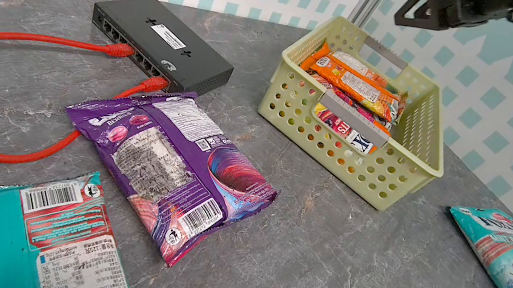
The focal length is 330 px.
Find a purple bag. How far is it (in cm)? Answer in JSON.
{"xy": [190, 183], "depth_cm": 27.4}
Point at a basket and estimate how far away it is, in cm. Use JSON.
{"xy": [402, 165], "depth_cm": 35.4}
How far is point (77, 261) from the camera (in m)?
0.207
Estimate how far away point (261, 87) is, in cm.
48.2
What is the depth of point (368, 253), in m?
0.344
